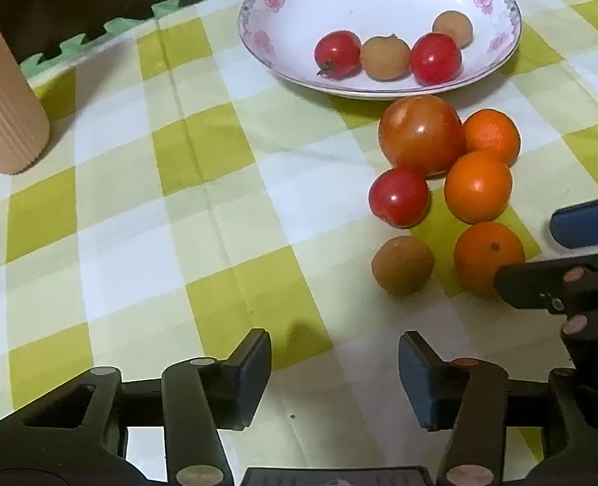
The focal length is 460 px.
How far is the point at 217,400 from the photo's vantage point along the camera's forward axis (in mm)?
104

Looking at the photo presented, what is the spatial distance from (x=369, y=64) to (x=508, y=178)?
0.351 ft

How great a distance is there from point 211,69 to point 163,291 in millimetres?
166

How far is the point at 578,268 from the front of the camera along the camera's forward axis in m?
0.122

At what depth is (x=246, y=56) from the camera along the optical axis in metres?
0.305

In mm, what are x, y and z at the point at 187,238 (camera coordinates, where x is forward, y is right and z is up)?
(236, -58, 2)

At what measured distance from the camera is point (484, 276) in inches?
7.32

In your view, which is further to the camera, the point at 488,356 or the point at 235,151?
the point at 235,151

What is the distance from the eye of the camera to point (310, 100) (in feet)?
0.901

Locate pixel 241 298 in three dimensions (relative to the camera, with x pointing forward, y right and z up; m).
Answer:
(0.215, -0.028, -0.026)

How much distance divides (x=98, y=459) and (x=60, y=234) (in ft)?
0.714

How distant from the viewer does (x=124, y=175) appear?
265mm

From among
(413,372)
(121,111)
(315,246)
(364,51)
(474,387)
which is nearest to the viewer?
(474,387)

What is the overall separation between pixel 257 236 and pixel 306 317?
0.051 meters

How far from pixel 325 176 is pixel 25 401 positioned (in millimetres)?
202

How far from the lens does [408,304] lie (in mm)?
204

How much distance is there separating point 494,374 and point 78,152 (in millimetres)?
284

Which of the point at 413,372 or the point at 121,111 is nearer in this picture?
the point at 413,372

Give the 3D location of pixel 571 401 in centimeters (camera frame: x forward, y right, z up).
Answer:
(7.3, 5.2, -3.1)

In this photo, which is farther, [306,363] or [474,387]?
[306,363]

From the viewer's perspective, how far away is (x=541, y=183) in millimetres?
224

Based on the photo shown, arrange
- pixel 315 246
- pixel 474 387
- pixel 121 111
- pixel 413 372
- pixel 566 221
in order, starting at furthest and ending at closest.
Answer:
pixel 121 111, pixel 315 246, pixel 566 221, pixel 413 372, pixel 474 387

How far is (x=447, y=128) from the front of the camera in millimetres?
209
